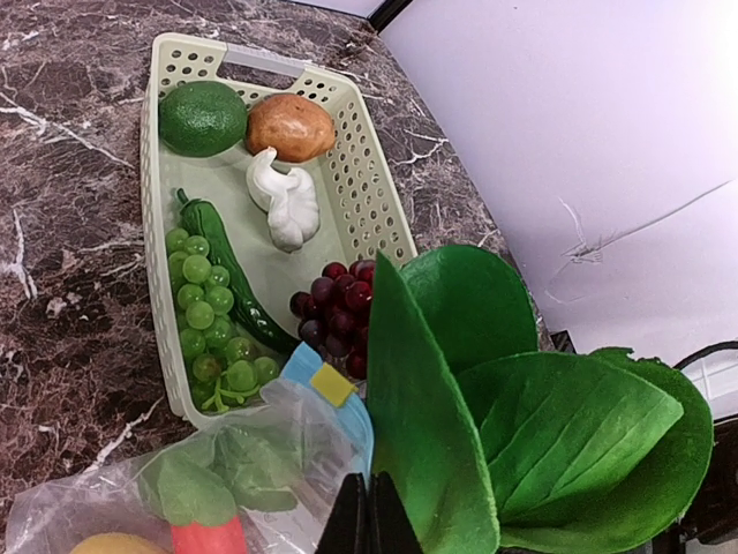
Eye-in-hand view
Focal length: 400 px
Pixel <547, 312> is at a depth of 27.0 inches.
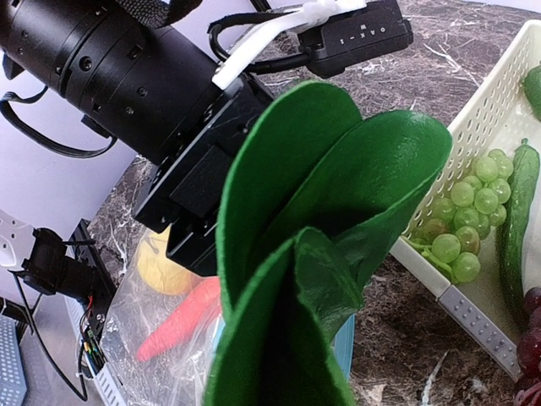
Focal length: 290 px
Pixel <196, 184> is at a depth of 3.8 inches.
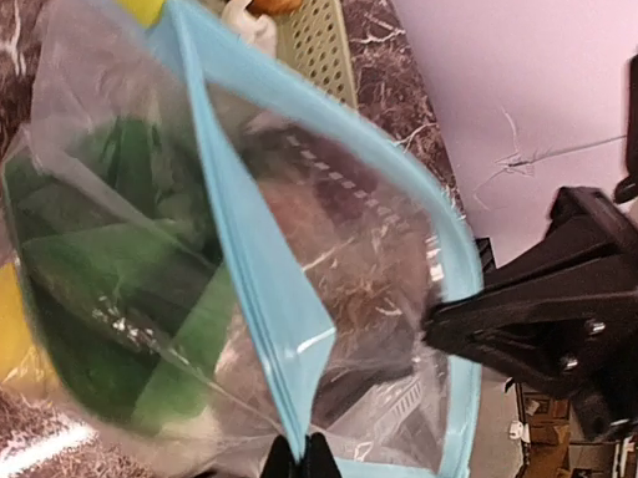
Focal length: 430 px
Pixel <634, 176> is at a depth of 4.9 inches.
